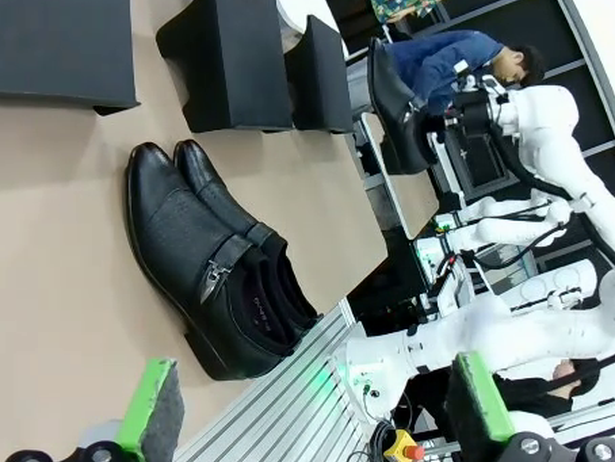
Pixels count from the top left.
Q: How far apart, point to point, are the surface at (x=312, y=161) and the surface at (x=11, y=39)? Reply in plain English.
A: distance from the surface at (x=312, y=161) to the surface at (x=11, y=39) is roughly 28.9 in
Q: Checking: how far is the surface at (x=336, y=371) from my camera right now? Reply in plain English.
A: From the lens, the surface at (x=336, y=371) is about 42.5 in away.
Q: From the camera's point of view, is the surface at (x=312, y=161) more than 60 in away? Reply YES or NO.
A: NO.
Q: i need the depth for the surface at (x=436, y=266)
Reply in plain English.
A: The z-distance from the camera to the surface at (x=436, y=266) is 90.4 in.
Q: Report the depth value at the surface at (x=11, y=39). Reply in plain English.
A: The surface at (x=11, y=39) sits 12.4 in from the camera.
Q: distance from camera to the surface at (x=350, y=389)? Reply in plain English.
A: The distance between the lens and the surface at (x=350, y=389) is 42.6 in.
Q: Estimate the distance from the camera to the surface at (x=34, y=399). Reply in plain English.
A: Judging by eye, the surface at (x=34, y=399) is 12.6 in from the camera.
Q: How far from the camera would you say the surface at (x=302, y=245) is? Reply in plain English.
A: From the lens, the surface at (x=302, y=245) is about 32.8 in away.
